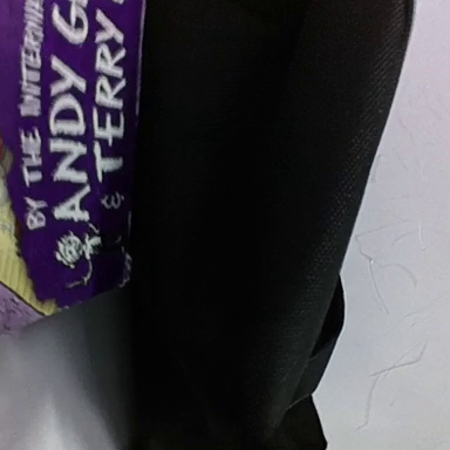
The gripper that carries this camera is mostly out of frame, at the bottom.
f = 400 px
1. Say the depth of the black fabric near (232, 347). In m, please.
~0.092 meters
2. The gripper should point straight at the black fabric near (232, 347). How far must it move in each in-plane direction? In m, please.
0.004 meters right and 0.025 meters up
